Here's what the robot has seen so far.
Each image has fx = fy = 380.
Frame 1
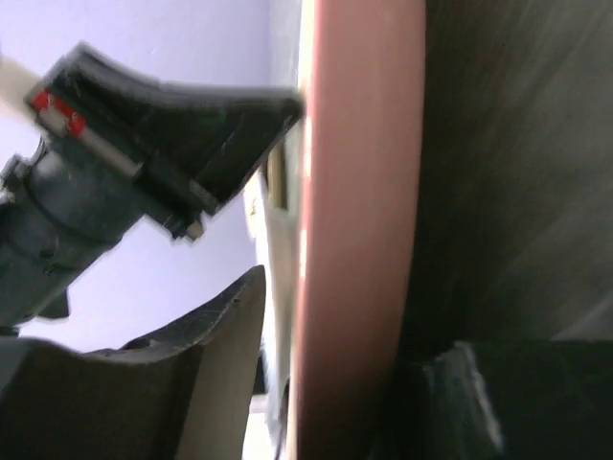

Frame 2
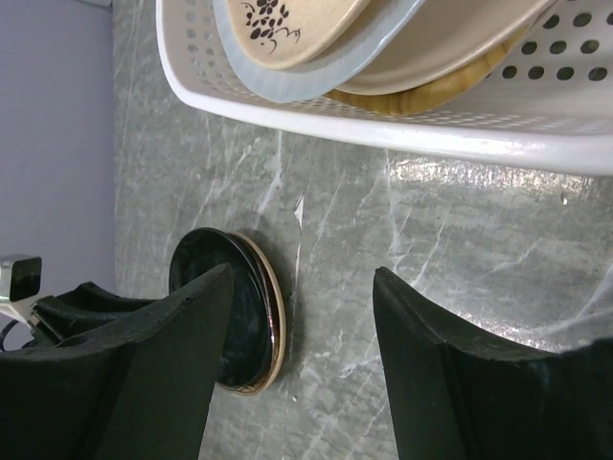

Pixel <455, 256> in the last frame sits 8 inches from the camera.
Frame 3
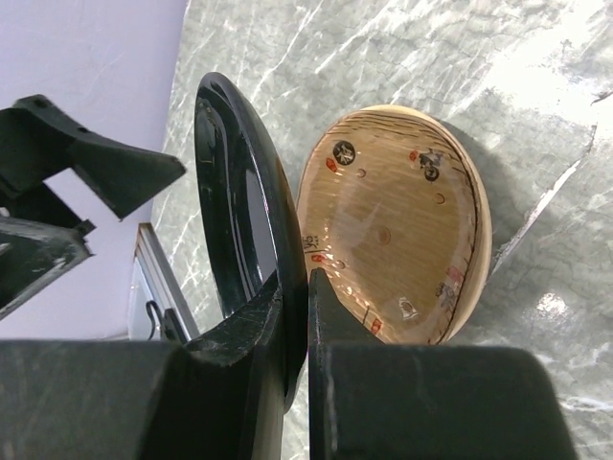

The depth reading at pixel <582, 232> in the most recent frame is 6 inches.
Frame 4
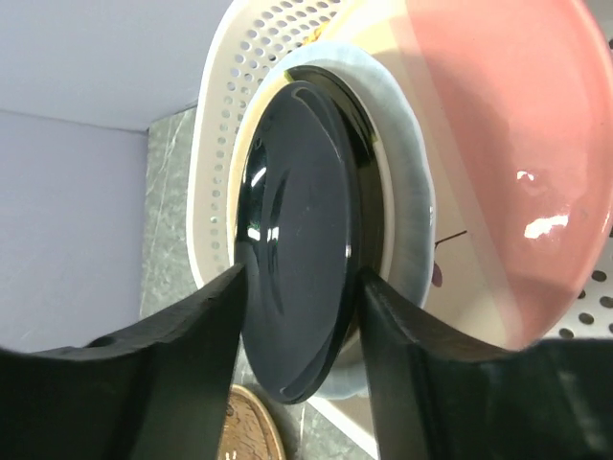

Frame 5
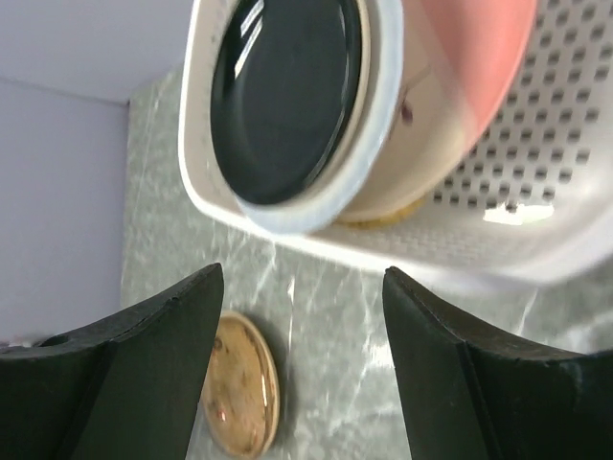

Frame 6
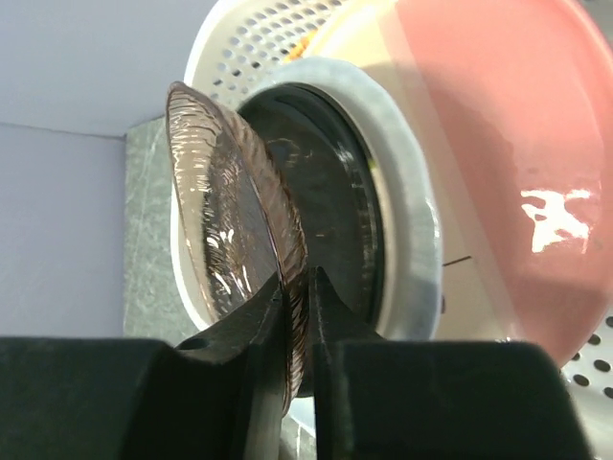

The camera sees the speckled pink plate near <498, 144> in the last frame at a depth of 6 inches.
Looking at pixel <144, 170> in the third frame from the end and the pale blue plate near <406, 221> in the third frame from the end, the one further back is pixel <144, 170> in the third frame from the end.
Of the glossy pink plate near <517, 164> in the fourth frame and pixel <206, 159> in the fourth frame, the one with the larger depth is pixel <206, 159> in the fourth frame.
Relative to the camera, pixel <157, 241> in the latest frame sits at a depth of 23 inches.
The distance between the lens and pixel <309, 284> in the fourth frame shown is 6 inches.
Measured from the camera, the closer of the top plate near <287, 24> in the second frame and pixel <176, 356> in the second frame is pixel <176, 356> in the second frame.
